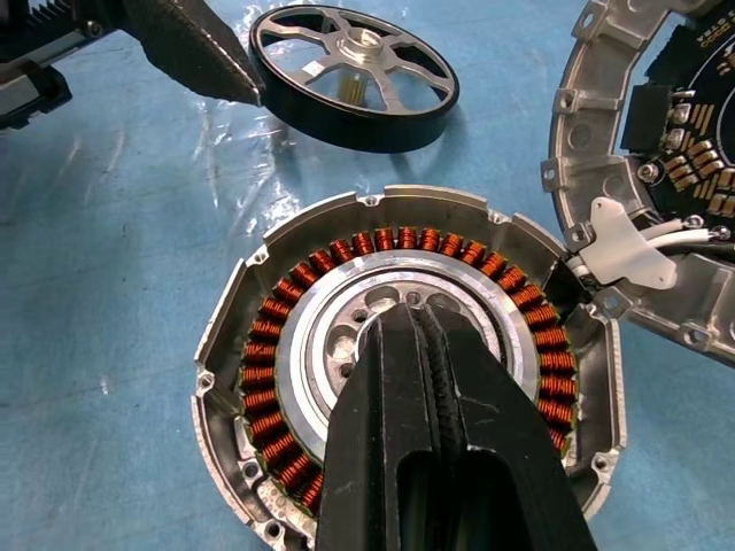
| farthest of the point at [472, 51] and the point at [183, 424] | point at [472, 51] |
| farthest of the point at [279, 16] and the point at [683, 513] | point at [279, 16] |
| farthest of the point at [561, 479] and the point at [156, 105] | point at [156, 105] |
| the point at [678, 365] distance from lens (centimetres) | 13.1 |
